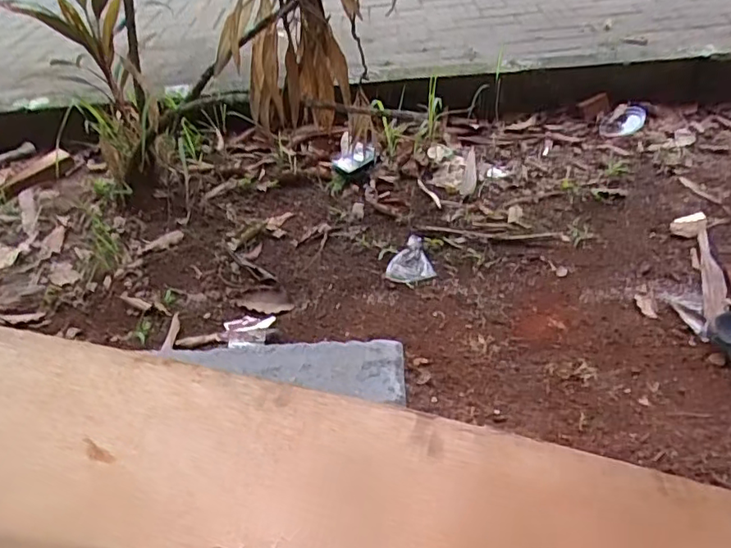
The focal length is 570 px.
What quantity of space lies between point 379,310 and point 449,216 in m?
0.305

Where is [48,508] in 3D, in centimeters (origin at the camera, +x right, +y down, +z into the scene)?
(-19.7, 14.6, 35.5)

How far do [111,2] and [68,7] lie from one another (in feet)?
0.252

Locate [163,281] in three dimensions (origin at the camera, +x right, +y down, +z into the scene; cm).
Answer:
(-37.3, 1.4, 105.3)

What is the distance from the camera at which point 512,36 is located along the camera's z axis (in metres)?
2.020

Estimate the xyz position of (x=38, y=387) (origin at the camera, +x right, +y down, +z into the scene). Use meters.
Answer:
(-0.234, 0.081, 0.407)

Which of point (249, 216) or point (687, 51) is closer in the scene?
point (249, 216)

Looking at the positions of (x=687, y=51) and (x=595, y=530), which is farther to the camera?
(x=687, y=51)

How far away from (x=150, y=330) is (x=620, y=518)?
73.0 centimetres

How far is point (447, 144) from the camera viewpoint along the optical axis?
53.59 inches

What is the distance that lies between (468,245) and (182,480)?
76.3 centimetres

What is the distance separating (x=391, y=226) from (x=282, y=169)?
1.112 feet

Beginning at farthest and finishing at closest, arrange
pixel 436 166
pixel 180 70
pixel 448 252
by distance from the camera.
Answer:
1. pixel 180 70
2. pixel 436 166
3. pixel 448 252

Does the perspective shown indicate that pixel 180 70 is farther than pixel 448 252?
Yes

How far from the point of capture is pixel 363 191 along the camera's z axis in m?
1.228

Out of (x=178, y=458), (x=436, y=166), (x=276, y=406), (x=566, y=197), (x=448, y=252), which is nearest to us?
(x=178, y=458)

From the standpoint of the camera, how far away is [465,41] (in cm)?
201.8

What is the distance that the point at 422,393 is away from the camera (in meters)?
0.782

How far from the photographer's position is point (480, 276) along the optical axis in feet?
3.208

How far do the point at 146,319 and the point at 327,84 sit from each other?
19.66 inches

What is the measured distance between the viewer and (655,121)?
4.641 feet

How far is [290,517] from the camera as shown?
1.278 ft

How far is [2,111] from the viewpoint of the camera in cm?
158.7
